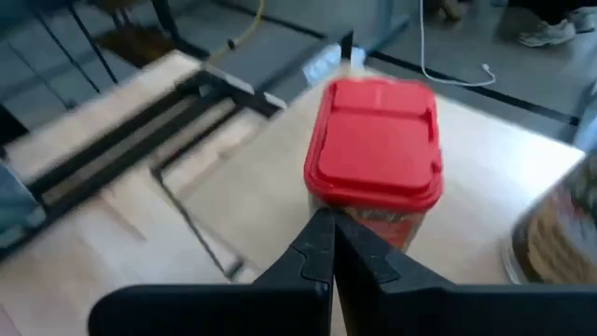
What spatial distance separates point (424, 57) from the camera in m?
1.89

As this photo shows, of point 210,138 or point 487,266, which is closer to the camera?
point 487,266

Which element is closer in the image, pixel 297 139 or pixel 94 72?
pixel 297 139

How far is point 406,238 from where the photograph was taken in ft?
0.40

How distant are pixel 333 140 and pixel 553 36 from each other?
252.9 centimetres

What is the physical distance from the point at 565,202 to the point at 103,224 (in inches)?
16.59

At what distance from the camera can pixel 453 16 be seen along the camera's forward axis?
2.16 metres

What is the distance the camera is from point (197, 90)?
481mm

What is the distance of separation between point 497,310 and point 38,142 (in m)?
0.60

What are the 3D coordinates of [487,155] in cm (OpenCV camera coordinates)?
(12.6, -1.0, 20.7)

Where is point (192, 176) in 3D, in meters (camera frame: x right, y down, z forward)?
(-0.147, 0.009, 0.394)

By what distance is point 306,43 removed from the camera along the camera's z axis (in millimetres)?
2080

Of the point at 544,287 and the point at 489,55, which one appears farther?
the point at 489,55

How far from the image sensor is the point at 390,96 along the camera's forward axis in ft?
0.42

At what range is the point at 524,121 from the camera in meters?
1.50

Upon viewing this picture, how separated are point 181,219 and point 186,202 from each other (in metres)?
0.18

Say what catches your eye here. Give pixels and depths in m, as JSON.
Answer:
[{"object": "red square tin", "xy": [373, 154], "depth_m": 0.108}]

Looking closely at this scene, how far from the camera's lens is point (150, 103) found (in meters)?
0.47
